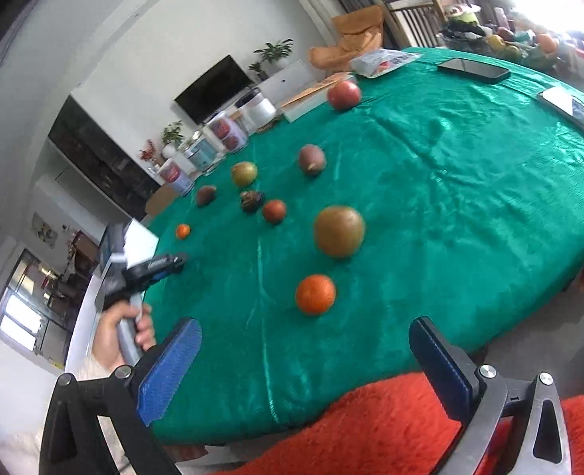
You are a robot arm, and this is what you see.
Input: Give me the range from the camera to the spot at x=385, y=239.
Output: 0.221 meters
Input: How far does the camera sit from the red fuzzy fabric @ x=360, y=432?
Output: 0.100 meters
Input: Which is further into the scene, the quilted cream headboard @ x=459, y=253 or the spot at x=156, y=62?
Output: I can't tell, because I don't see any quilted cream headboard.
